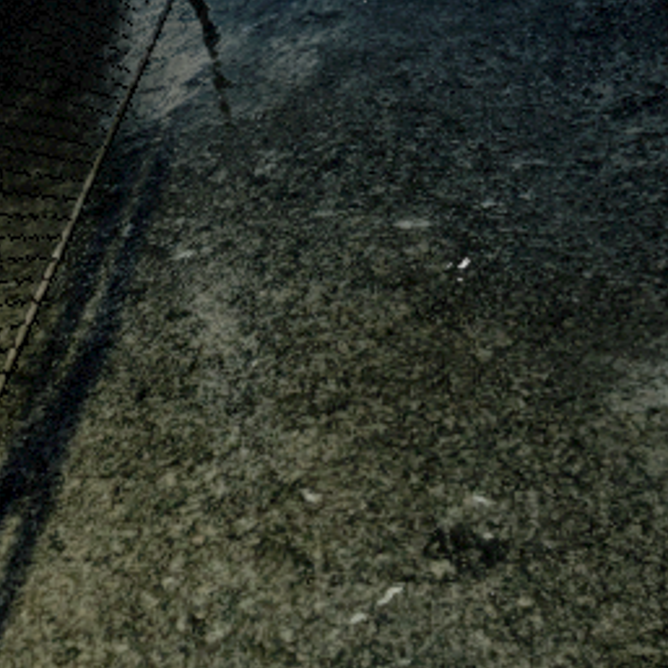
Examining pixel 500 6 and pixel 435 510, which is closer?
pixel 435 510

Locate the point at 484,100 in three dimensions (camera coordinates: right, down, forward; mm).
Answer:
(666, -1073, 4508)

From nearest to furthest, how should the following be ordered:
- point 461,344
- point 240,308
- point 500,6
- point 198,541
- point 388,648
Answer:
point 388,648 → point 198,541 → point 461,344 → point 240,308 → point 500,6

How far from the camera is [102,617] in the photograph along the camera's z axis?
2.46 m

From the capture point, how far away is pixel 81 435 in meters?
3.10

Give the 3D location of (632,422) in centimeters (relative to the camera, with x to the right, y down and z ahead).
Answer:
(92, 30, 287)

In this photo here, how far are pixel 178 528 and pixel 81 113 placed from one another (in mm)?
3308

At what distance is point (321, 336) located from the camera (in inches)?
128

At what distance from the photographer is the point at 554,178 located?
13.3ft

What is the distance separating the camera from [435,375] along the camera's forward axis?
308cm

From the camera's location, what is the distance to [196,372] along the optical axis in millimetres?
3229

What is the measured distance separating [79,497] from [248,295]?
1126 mm

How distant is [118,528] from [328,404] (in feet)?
2.82

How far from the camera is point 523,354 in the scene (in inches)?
124

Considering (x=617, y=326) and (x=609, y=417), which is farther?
(x=617, y=326)

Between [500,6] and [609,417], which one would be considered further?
[500,6]

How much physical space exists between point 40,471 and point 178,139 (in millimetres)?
2236

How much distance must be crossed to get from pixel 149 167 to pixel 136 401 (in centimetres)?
171

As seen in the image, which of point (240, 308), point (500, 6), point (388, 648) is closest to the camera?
point (388, 648)

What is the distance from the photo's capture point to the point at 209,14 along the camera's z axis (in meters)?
5.67

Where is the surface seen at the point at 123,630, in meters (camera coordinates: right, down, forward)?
(-0.65, 0.92, 2.41)

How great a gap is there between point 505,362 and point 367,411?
522 millimetres

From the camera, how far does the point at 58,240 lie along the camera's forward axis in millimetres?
4165
